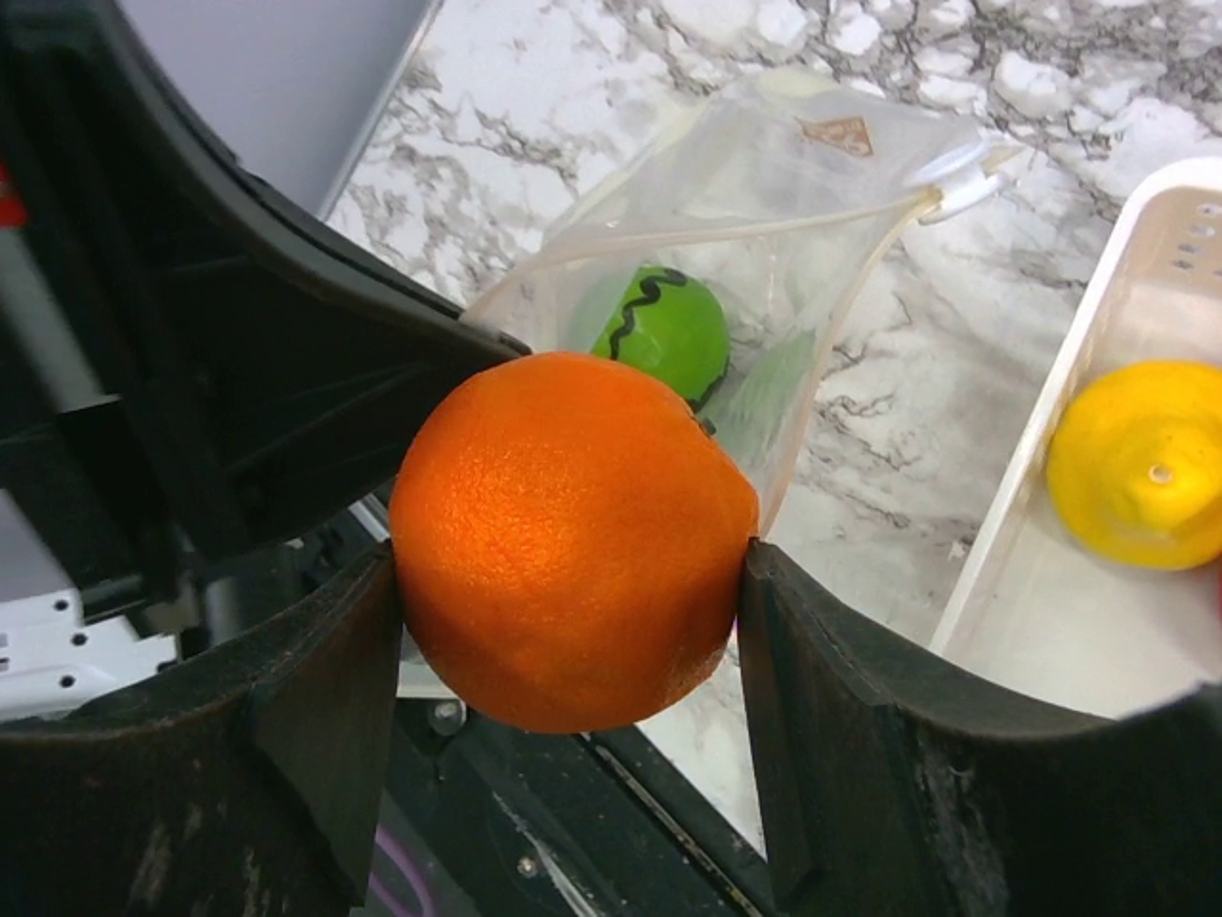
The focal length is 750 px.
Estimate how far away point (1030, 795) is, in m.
0.05
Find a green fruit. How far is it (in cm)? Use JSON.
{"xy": [669, 333], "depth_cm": 33.3}
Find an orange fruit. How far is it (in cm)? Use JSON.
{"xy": [575, 524], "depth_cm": 12.0}
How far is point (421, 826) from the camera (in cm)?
46.5
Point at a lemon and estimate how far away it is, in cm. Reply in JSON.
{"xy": [1135, 453], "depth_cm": 23.7}
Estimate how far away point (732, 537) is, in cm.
13.2
